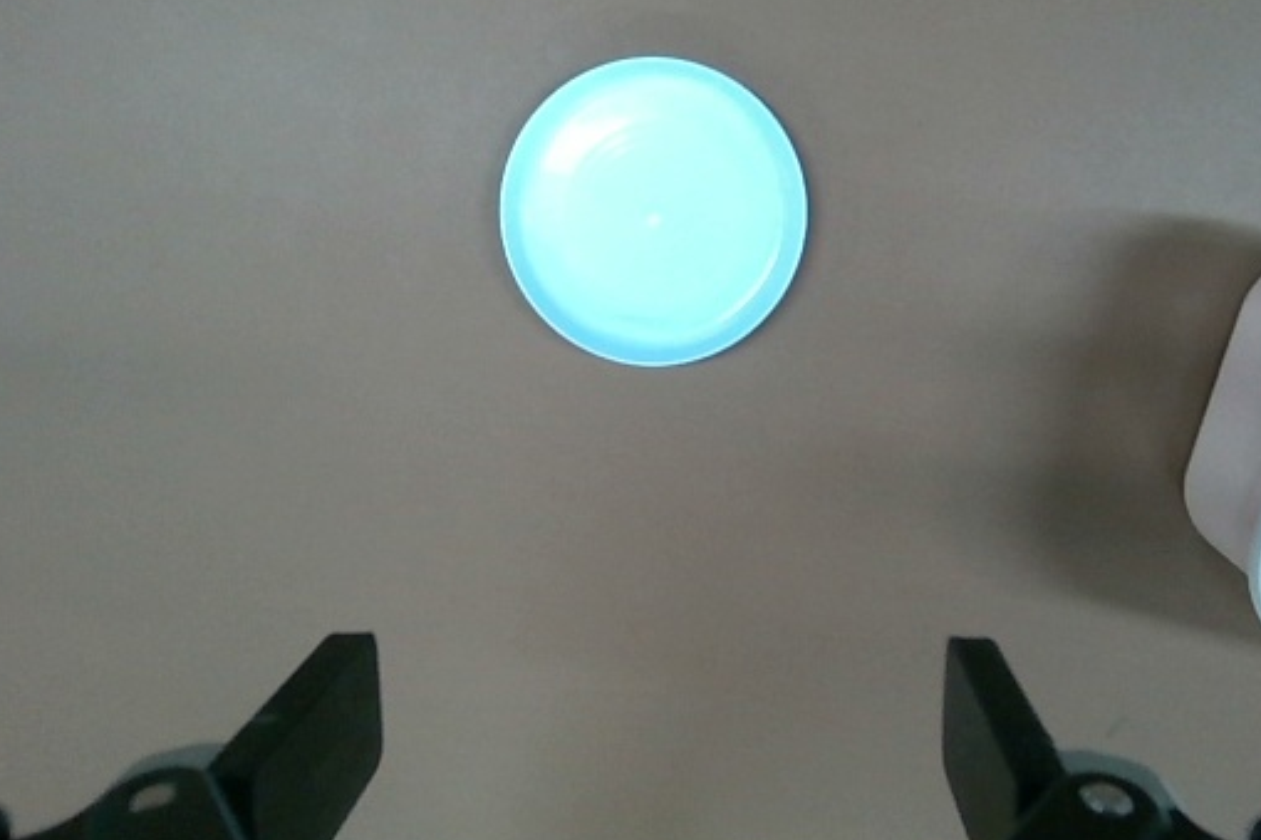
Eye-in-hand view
From this photo, how wide is the blue plate? -> 7.3 in
Let me know the depth of the blue plate. -> 23.1 in
